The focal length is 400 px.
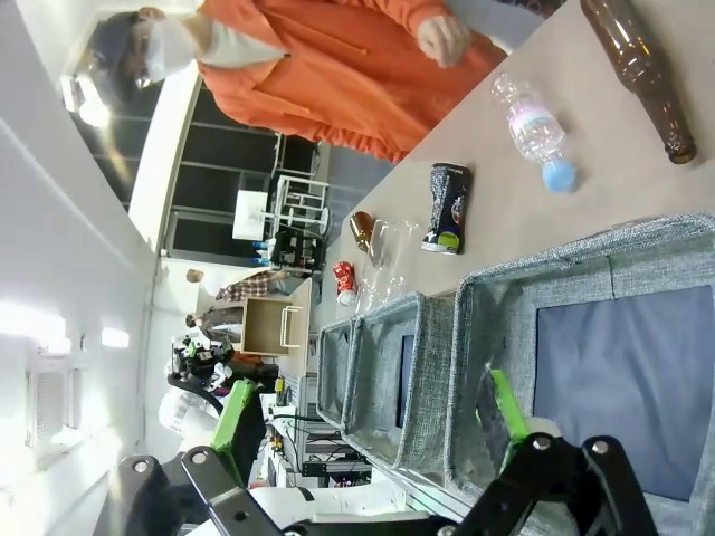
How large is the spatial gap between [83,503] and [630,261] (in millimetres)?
3723

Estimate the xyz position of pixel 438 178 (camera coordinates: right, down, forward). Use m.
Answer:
(0.113, -0.138, 0.555)

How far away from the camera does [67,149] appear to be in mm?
2503

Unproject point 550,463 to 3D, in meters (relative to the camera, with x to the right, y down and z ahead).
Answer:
(0.053, 0.052, 0.096)

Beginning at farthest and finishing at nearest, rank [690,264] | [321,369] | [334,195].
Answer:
[334,195] → [321,369] → [690,264]

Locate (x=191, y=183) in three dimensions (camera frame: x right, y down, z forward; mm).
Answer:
(-2428, -1343, 5479)

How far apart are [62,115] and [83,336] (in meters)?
1.839

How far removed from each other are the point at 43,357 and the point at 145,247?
2.888m

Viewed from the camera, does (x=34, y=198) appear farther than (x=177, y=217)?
No

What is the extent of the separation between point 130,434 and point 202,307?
190.7cm

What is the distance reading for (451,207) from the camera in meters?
0.556

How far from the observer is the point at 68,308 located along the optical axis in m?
2.656

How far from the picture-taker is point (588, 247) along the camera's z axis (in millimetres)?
248

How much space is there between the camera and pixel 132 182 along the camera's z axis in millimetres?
4883

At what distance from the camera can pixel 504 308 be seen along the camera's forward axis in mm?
419

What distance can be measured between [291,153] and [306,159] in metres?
0.236

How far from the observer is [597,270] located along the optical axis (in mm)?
316

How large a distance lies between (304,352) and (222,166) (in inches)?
166.99

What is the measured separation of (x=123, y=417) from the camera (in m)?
3.705

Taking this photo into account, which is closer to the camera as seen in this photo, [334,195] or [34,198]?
[34,198]

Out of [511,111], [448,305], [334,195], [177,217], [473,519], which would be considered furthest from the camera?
[177,217]

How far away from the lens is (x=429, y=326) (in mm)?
460
